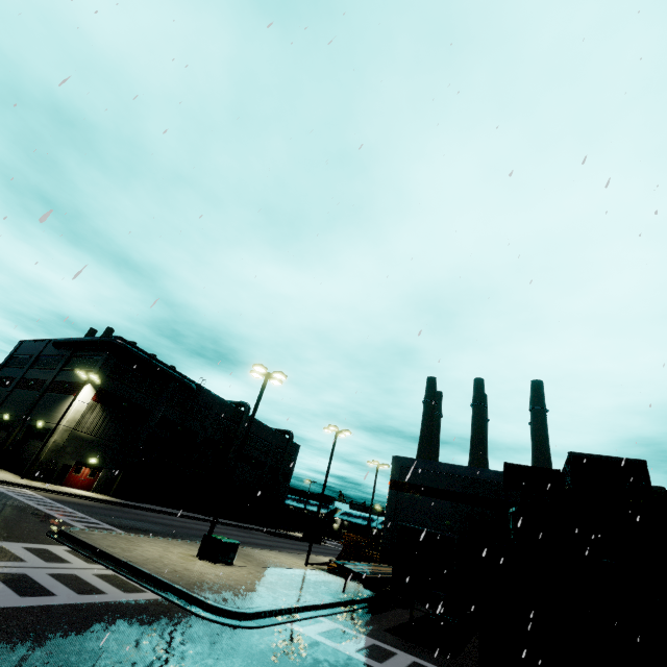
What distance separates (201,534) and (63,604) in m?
22.9

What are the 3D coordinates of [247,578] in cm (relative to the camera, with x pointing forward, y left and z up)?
(1472, 379, -1083)

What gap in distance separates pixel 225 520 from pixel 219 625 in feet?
144

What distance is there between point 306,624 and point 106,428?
3299cm

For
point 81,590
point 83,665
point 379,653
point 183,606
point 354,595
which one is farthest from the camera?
point 354,595

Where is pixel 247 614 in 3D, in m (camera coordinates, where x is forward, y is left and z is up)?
(10.15, 2.62, -8.55)

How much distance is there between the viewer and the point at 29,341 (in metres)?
47.1

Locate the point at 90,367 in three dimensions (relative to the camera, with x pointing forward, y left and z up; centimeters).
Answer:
(3619, 2641, -368)

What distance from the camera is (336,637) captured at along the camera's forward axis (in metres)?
11.2

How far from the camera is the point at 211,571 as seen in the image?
14.2m

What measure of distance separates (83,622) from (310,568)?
19.1 metres

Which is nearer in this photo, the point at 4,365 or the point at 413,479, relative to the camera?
the point at 413,479

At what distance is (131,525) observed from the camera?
22234 mm

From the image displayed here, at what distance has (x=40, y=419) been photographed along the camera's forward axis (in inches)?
1352

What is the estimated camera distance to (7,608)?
712cm

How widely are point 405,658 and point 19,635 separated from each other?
10825 mm

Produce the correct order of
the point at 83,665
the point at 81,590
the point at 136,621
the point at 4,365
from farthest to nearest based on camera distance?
1. the point at 4,365
2. the point at 81,590
3. the point at 136,621
4. the point at 83,665

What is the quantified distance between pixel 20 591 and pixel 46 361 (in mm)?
43927

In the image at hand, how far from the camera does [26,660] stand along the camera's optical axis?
559 centimetres

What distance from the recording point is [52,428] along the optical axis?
32438 mm

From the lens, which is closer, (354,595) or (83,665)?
(83,665)

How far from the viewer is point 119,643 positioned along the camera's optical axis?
22.8 ft

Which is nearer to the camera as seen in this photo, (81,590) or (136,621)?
(136,621)
